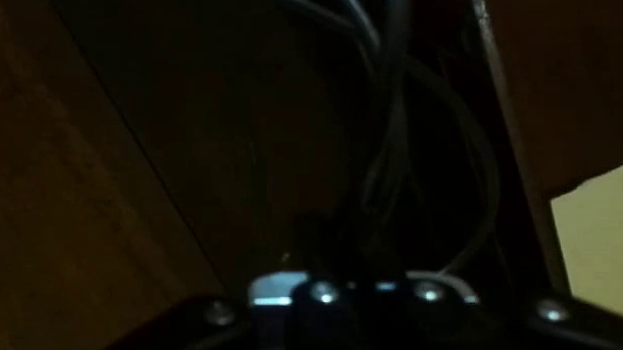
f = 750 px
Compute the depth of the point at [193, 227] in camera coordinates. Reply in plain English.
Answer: The point at [193, 227] sits about 73 cm away.
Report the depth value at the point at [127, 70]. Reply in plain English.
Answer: Roughly 64 cm from the viewpoint.
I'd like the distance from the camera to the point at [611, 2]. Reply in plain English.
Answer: Estimated at 46 cm.
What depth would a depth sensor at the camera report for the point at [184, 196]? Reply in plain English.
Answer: It's about 71 cm away.
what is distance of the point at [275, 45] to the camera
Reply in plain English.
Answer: Estimated at 67 cm.
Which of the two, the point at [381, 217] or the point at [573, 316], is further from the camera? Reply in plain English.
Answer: Probably the point at [381, 217].
